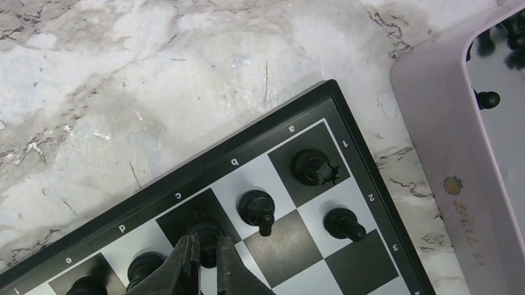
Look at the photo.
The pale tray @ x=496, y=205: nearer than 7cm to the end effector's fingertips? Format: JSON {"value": false}
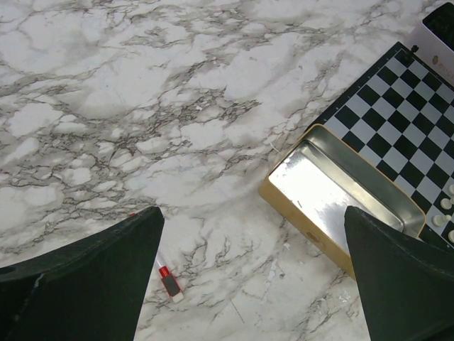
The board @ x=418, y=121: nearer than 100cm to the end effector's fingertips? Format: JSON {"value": true}
